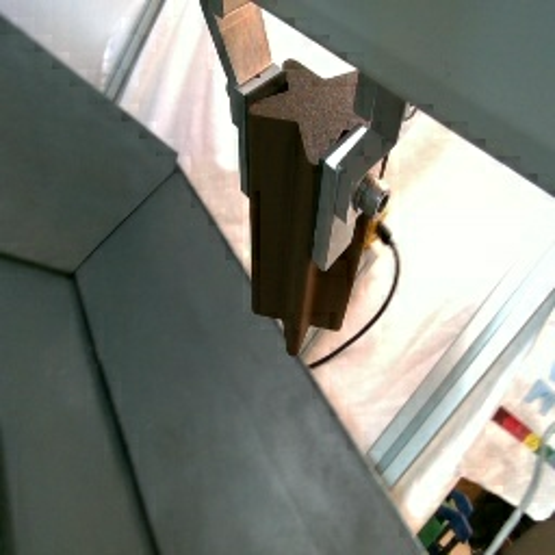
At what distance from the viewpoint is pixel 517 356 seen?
0.358 m

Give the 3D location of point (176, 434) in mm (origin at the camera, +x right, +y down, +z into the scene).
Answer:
(-99, 122, 355)

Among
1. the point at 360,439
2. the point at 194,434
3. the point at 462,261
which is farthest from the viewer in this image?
the point at 360,439

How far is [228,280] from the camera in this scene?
473mm

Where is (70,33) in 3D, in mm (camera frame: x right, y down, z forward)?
(-510, -471, 856)

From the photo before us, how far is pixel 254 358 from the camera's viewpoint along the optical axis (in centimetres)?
41.1

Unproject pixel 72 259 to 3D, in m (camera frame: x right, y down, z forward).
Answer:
(-0.268, -0.021, 0.455)

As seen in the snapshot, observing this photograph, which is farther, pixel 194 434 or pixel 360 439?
pixel 360 439

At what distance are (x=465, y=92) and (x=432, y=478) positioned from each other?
1.312ft

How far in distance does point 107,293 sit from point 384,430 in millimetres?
373

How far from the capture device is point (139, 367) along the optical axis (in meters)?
0.393

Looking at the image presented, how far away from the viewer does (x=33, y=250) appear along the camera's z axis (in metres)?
0.417

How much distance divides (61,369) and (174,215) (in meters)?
0.240

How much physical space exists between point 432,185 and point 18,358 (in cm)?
50.6

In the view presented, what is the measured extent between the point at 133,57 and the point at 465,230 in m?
0.861

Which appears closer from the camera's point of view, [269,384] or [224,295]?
[269,384]

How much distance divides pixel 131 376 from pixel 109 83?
30.58 inches

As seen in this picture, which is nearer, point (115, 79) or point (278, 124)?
point (278, 124)

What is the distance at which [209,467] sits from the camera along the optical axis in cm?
34.0

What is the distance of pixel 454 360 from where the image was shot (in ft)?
1.230

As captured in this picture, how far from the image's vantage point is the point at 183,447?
0.349 metres

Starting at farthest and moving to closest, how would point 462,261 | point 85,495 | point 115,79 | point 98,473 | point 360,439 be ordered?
point 115,79 > point 360,439 > point 462,261 > point 98,473 > point 85,495

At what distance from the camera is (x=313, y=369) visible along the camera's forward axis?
19.89 inches
